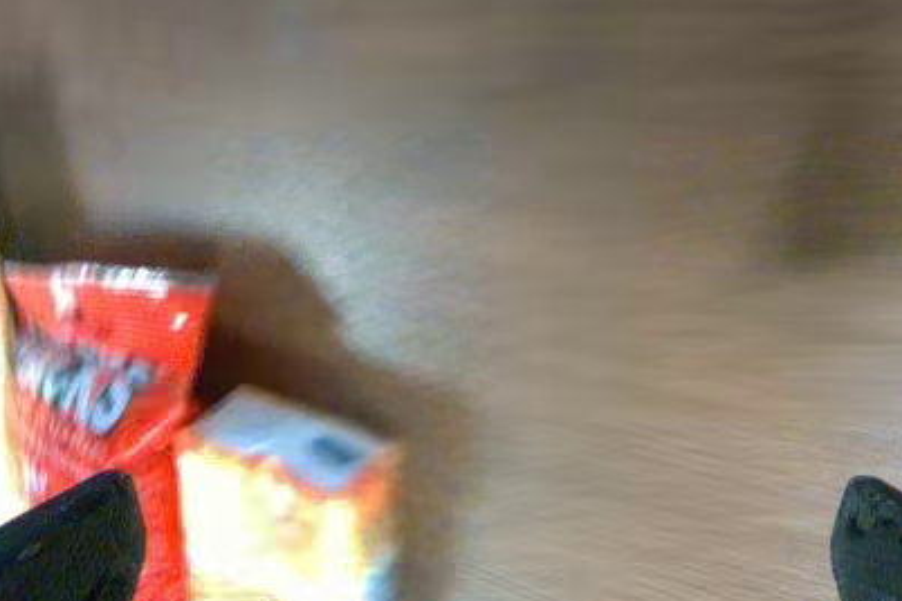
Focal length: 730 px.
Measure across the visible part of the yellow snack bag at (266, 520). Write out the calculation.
True span ≈ 5.3 cm
Edge pixels: (185, 520), (391, 520)
Span in pixels = 391 − 185 = 206 px
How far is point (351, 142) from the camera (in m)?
0.17
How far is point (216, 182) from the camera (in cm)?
19.4
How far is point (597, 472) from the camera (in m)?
0.16
